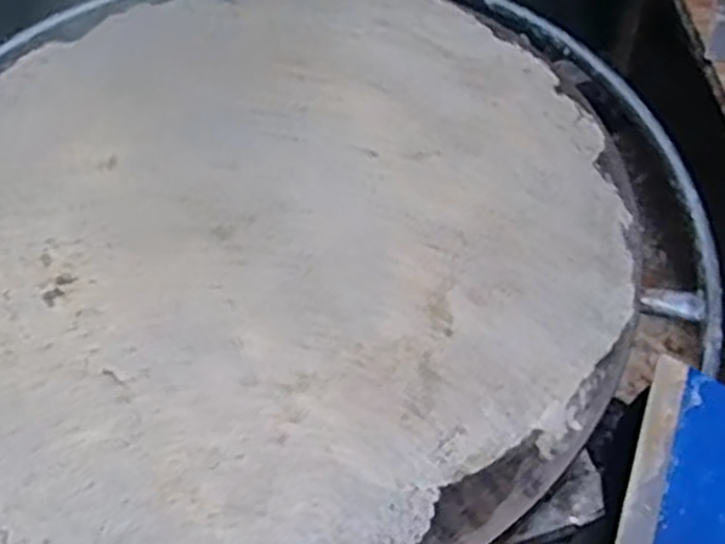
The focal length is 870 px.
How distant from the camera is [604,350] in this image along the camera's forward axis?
605 mm

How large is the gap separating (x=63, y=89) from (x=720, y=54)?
58.1 centimetres

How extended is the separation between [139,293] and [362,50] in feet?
0.944

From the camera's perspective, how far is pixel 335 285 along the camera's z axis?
0.654 metres

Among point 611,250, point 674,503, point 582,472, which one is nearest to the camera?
point 674,503

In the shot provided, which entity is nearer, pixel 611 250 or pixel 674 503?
pixel 674 503

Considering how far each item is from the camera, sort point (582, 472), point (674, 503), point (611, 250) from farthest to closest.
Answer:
point (582, 472) > point (611, 250) > point (674, 503)

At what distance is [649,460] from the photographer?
587 mm

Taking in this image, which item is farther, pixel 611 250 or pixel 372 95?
pixel 372 95

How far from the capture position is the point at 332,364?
618 millimetres

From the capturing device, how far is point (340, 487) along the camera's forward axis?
571 mm

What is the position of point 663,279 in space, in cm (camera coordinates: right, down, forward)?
(46.3, 1.3, 128.3)

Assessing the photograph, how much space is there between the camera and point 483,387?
23.56 inches

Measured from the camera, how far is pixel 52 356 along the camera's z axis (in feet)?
2.112

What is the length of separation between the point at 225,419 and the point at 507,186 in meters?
0.277

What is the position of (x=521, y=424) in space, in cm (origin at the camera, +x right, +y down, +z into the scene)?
(10.9, 10.4, 58.2)

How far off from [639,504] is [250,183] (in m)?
0.383

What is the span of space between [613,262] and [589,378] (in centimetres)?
10.0

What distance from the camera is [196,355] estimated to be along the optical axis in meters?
0.631

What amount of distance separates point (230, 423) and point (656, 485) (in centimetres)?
29.3

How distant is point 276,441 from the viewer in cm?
59.2

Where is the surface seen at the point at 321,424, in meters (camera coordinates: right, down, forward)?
(-0.026, 0.102, 0.595)

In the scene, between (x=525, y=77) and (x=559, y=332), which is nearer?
(x=559, y=332)
